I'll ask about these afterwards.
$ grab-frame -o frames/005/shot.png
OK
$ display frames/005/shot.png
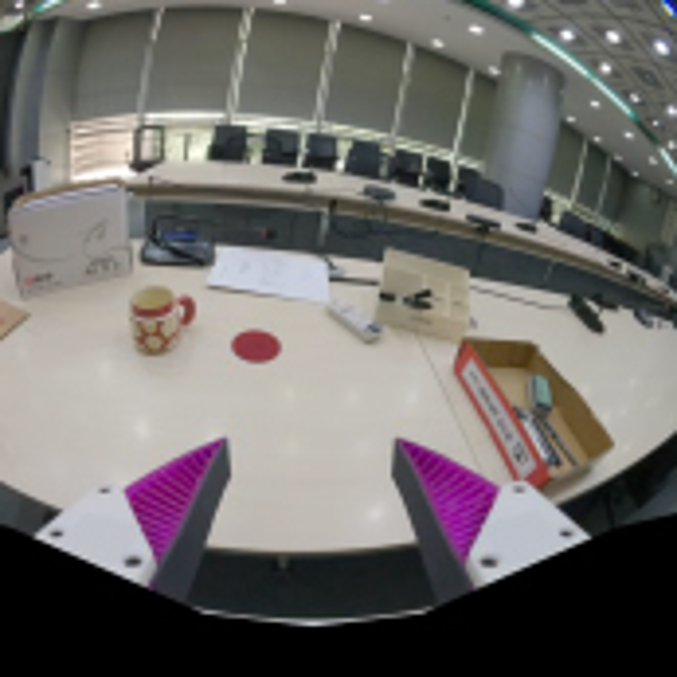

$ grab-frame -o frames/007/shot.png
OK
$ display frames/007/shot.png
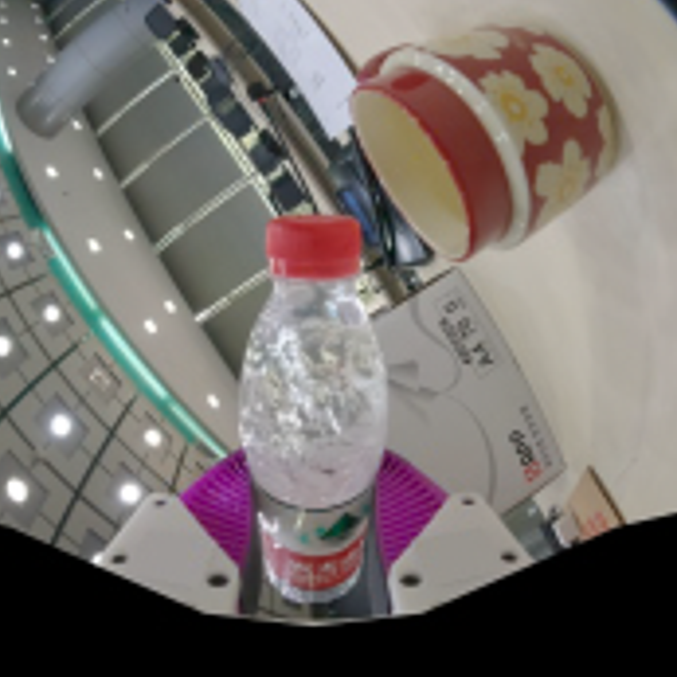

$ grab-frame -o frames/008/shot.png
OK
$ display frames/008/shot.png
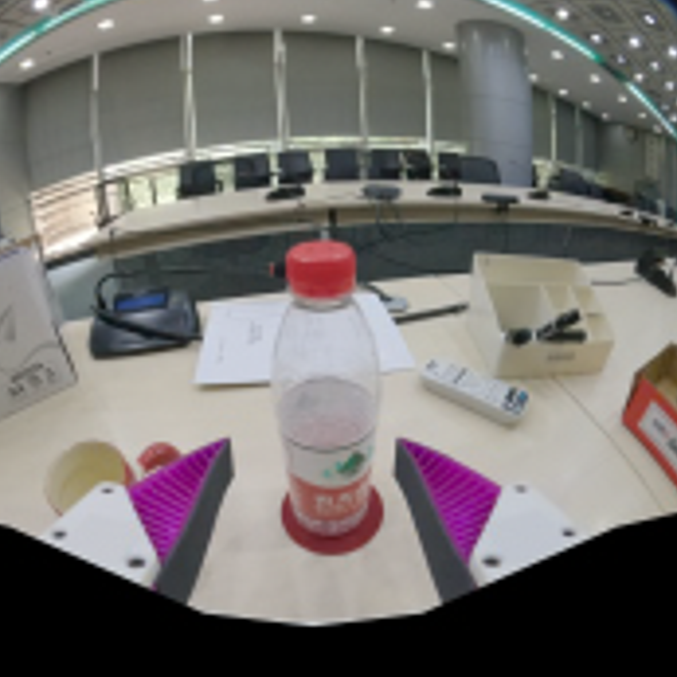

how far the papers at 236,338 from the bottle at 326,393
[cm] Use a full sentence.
The actual distance between the papers at 236,338 and the bottle at 326,393 is close to 36 centimetres.

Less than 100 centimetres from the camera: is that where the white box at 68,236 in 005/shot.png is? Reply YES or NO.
YES.

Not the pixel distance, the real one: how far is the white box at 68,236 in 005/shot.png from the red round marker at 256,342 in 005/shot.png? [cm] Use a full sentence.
Going straight from the white box at 68,236 in 005/shot.png to the red round marker at 256,342 in 005/shot.png covers 51 centimetres.

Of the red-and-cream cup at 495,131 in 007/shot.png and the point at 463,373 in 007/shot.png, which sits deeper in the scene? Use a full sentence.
Between the red-and-cream cup at 495,131 in 007/shot.png and the point at 463,373 in 007/shot.png, the object deeper in the scene is the point at 463,373 in 007/shot.png.

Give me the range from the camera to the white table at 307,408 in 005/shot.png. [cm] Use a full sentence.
Looking through the camera, the white table at 307,408 in 005/shot.png is about 52 centimetres away.

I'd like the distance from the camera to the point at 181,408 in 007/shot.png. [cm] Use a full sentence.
The camera sees the point at 181,408 in 007/shot.png at a depth of 343 centimetres.

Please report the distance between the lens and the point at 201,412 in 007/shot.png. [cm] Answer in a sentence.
The distance between the camera and the point at 201,412 in 007/shot.png comes out to 375 centimetres.

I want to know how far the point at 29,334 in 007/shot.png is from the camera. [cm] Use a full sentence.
The scene depth at the point at 29,334 in 007/shot.png is 179 centimetres.

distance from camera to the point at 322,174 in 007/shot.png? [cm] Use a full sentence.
The range from the camera to the point at 322,174 in 007/shot.png is 145 centimetres.

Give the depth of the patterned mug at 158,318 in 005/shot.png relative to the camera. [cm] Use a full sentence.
The distance from the camera to the patterned mug at 158,318 in 005/shot.png is 50 centimetres.

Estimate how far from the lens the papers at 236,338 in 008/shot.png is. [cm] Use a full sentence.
The scene depth at the papers at 236,338 in 008/shot.png is 49 centimetres.

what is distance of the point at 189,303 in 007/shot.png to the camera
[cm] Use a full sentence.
As far as I can tell, the point at 189,303 in 007/shot.png is 506 centimetres from the camera.

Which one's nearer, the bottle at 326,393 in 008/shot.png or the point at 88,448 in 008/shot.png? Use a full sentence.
Comparing the bottle at 326,393 in 008/shot.png with the point at 88,448 in 008/shot.png, the nearer to the camera is the bottle at 326,393 in 008/shot.png.

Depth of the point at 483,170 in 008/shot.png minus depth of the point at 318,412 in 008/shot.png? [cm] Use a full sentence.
Taking the point at 318,412 in 008/shot.png as the reference, the point at 483,170 in 008/shot.png is farther away by 265 centimetres.

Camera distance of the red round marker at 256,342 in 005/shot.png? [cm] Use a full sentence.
The red round marker at 256,342 in 005/shot.png appears at a camera distance of 63 centimetres.

